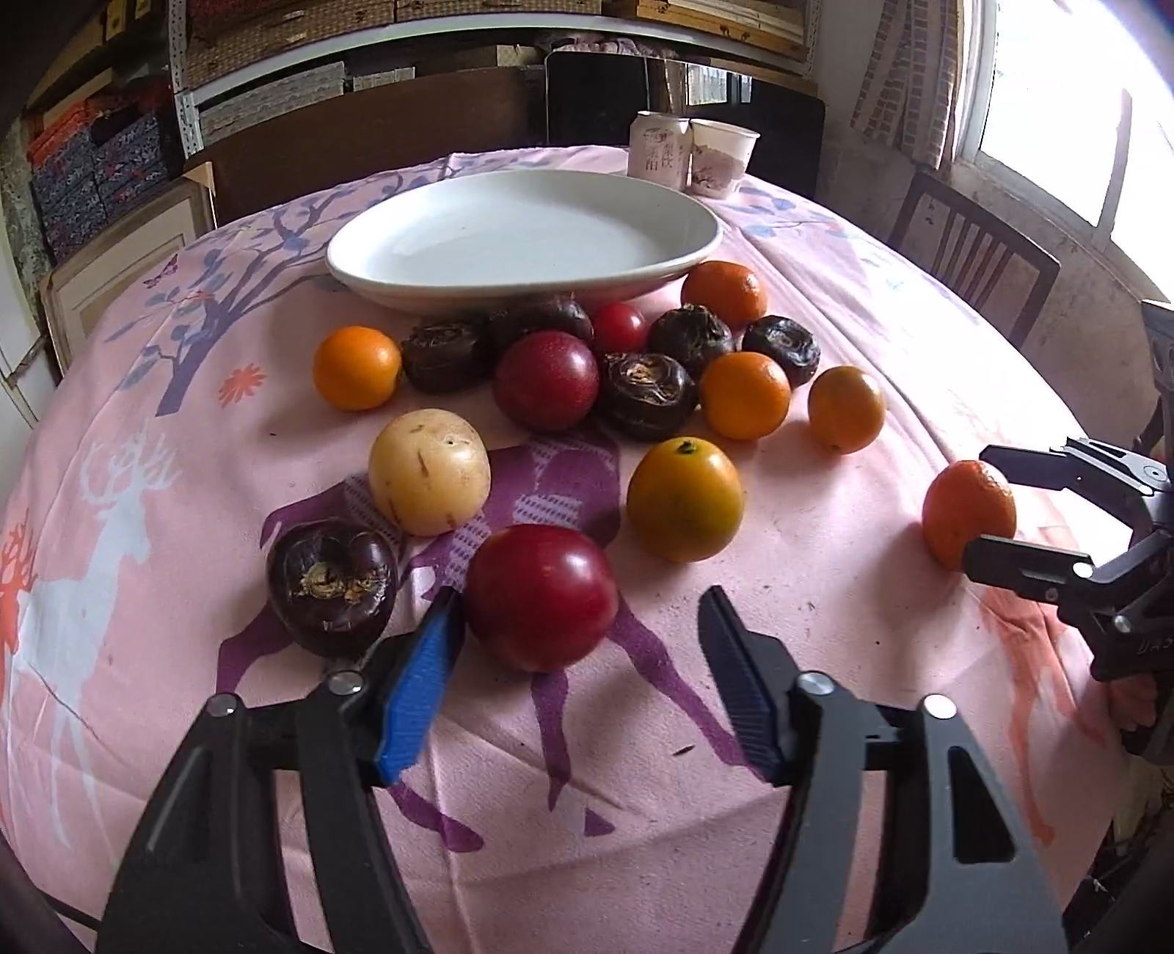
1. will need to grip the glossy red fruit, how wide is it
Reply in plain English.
It measures about 3.7 cm.
